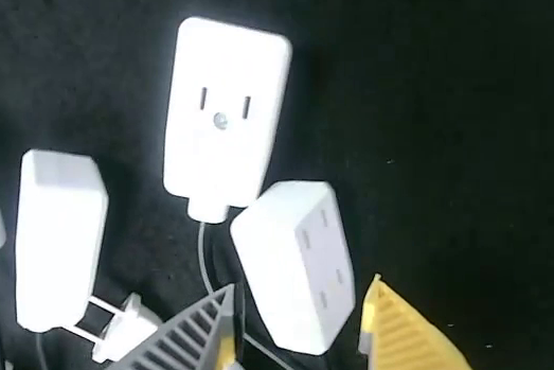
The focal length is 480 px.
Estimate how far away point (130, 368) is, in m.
0.096
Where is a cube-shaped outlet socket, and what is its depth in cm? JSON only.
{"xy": [292, 264], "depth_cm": 13.4}
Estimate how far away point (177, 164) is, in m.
0.137
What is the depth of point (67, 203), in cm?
13.1
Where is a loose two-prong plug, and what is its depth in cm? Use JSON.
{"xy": [126, 332], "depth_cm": 16.0}
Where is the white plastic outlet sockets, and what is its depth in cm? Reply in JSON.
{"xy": [226, 116], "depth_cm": 13.3}
